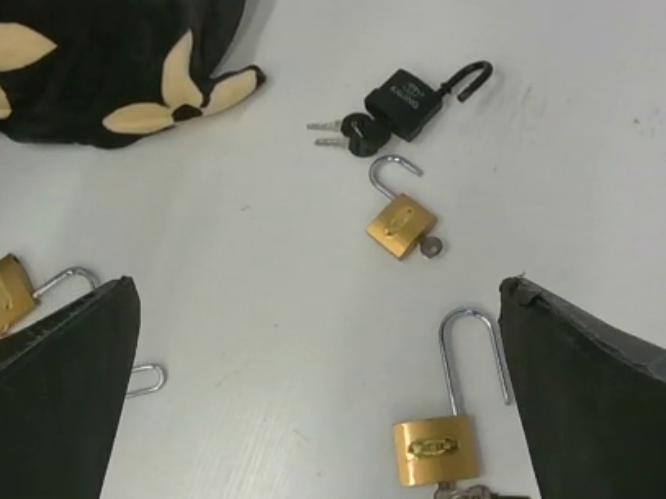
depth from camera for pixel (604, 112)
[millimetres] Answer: It's about 547 mm away.
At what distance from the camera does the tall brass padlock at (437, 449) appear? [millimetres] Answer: Estimated at 475 mm.
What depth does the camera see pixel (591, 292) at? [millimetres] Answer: Somewhere near 500 mm.
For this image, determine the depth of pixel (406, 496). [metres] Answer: Approximately 0.483 m.
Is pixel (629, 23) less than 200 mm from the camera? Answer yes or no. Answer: no
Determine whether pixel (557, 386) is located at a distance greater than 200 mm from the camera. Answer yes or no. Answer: no
